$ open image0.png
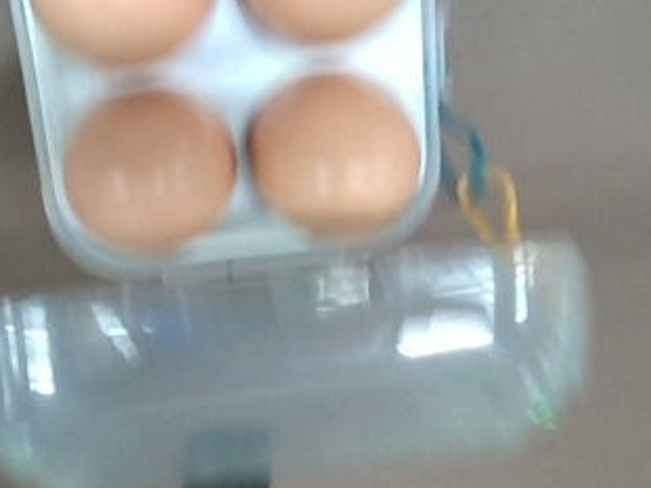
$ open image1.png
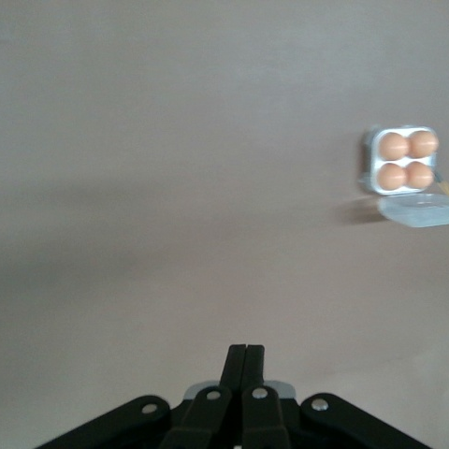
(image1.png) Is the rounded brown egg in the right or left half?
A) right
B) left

A

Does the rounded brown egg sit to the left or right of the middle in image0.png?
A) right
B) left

B

